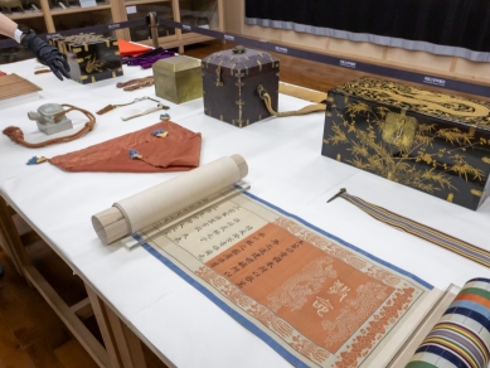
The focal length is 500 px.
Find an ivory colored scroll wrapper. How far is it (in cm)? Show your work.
Location: (168, 198)
Edge pixels: (96, 231), (246, 161)
Span in pixels = sqrt((246 - 96)^2 + (231 - 161)^2) = 166 px
Real span: about 36.8 cm
Depth = focal length * real span / span in pixels = 500 * 36.8 / 166 = 110.8 cm
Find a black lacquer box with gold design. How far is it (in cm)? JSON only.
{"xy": [423, 138], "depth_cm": 118.6}
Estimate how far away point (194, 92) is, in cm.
182.2
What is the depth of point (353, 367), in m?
0.81
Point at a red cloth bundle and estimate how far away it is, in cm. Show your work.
Location: (139, 153)
Edge pixels: (51, 163), (202, 144)
Span in pixels = sqrt((202 - 51)^2 + (163 - 144)^2) = 152 px
Real span: about 42.9 cm
Depth = focal length * real span / span in pixels = 500 * 42.9 / 152 = 141.1 cm
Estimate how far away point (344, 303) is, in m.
0.91
